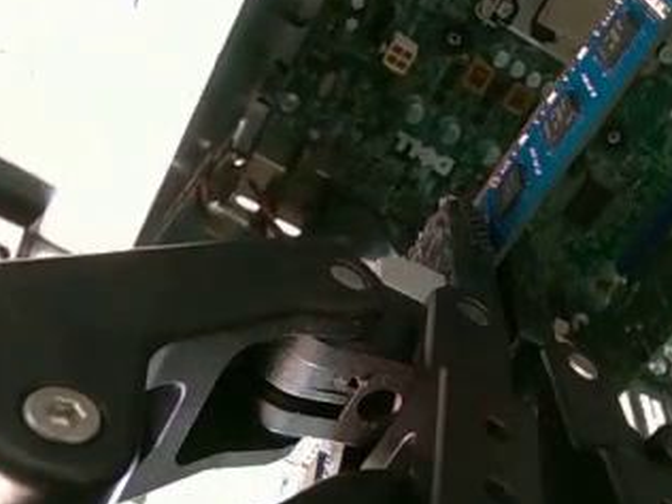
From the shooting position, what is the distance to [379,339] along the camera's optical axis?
11.8 cm

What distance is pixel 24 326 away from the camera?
0.085m

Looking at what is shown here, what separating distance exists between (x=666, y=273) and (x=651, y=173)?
0.048 meters

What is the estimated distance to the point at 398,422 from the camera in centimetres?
10.5

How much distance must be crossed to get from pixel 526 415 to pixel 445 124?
24.9 cm

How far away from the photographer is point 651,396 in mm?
373

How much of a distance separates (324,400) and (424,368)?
1.7 cm

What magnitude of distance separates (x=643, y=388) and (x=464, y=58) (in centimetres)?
17.1

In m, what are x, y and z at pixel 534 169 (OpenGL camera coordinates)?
(0.038, 0.016, -0.159)

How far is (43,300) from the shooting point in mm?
90

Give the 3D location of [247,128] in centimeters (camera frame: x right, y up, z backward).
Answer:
(-3.5, 5.0, -35.6)

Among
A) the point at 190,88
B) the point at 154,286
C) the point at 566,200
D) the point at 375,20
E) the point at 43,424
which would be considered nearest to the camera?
the point at 43,424

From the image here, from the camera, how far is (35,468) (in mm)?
71

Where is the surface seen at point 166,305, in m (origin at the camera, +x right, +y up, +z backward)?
(-0.019, -0.006, -0.097)

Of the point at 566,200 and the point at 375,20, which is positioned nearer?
the point at 375,20

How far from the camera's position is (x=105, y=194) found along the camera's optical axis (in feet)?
0.708

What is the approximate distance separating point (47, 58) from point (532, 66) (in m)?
0.185

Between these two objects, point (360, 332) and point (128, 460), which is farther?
point (360, 332)

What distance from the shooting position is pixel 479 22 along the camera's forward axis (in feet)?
1.044

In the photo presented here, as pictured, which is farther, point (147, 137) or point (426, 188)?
point (426, 188)

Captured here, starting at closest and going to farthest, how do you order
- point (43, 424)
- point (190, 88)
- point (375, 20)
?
point (43, 424), point (190, 88), point (375, 20)

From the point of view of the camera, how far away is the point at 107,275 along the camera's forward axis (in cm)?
9.7

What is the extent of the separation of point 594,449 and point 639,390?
11.57 inches
